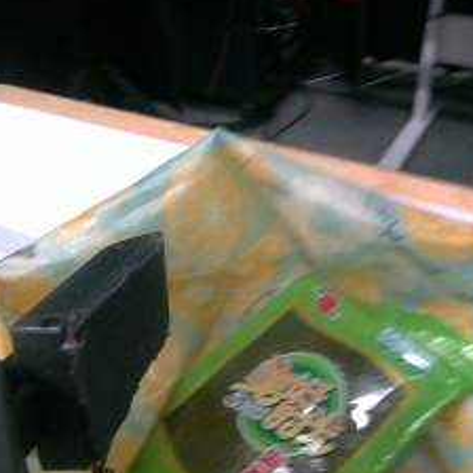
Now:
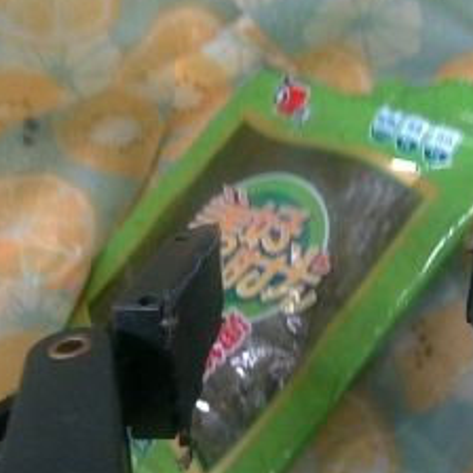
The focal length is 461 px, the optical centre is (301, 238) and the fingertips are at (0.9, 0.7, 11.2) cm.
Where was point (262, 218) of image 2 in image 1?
[299, 383]
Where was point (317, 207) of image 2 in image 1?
[337, 384]
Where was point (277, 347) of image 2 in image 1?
out of view
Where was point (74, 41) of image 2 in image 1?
[207, 254]
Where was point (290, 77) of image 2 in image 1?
[329, 285]
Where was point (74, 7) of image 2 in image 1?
[218, 238]
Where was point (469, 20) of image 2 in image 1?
[444, 286]
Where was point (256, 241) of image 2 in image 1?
[293, 399]
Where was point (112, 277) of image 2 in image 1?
[182, 403]
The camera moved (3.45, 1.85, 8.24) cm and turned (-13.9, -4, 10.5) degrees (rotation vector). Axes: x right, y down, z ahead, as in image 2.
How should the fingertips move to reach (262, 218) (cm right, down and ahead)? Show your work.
Match in image 1: (299, 383)
Lens distortion: small
With the camera's turn undone = (299, 383) rotated by (13.9, 4, -10.5) degrees = (346, 263)
Shift in x = 346 - 262 = 84 px
Pixels from centre = 346 - 301 = 45 px
Depth = (focal length · move right - pixels from centre · move ahead) / shift = (461 · 3.45 - 45 · 8.24) / 84 = (1590.45 - 370.8) / 84 = 1219.65 / 84 = 14.5 cm
Right of the camera = (x - centre x) · depth / focal length = (262 - 301) · 14.5 / 461 = -1.2 cm
Down from the camera = (y - centre y) · depth / focal length = (218 - 238) · 14.5 / 461 = -0.6 cm
From the fingertips = (right, down, depth) - fingertips = (-1.2, -0.6, 14.5) - (0.9, 0.7, 11.2) = (-2.1, -1.3, 3.3) cm
Between the fingers? no
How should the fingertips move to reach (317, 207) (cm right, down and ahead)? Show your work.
Match in image 1: (337, 384)
Lens distortion: small
With the camera's turn undone = (337, 384) rotated by (13.9, 4, -10.5) degrees = (383, 257)
Shift in x = 383 - 317 = 66 px
Pixels from centre = 383 - 301 = 82 px
Depth = (focal length · move right - pixels from centre · move ahead) / shift = (461 · 3.45 - 82 · 8.24) / 66 = (1590.45 - 675.68) / 66 = 914.77 / 66 = 13.9 cm
Right of the camera = (x - centre x) · depth / focal length = (317 - 301) · 13.9 / 461 = 0.5 cm
Down from the camera = (y - centre y) · depth / focal length = (207 - 238) · 13.9 / 461 = -0.9 cm
From the fingertips = (right, down, depth) - fingertips = (0.5, -0.9, 13.9) - (0.9, 0.7, 11.2) = (-0.4, -1.6, 2.7) cm
Between the fingers? no
